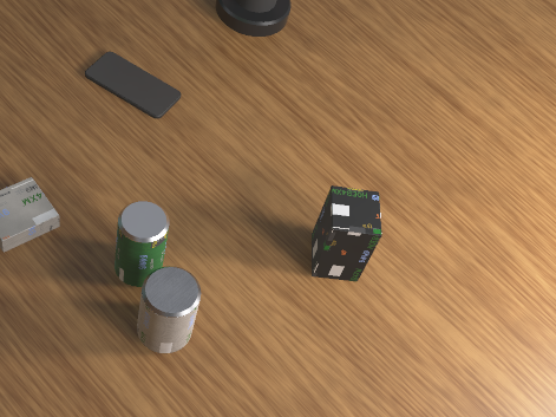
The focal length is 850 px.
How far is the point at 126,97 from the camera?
1.365 meters

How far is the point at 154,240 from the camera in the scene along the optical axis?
1089 mm

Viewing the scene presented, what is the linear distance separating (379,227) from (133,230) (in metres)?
0.333

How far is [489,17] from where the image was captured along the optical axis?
5.518 feet

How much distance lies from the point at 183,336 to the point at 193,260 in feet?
0.495

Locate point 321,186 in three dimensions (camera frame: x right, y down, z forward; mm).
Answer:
(70, -36, 1349)

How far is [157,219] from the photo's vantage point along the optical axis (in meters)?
1.105

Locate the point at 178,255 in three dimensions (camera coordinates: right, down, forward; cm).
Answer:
(-14.3, 6.8, 122.2)

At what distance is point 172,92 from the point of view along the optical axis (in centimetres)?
139.0

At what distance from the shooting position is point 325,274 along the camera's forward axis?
124.0 cm

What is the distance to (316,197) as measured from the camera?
1.333m

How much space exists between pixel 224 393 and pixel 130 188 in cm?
35.2

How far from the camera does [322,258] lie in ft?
3.951

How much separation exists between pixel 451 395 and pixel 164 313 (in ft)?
1.397

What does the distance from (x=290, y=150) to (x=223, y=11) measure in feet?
0.994

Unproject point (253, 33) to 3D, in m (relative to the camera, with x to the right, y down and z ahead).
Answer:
(-0.044, -0.309, 1.505)

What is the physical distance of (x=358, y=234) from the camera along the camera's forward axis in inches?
45.45

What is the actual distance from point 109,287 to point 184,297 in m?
0.161
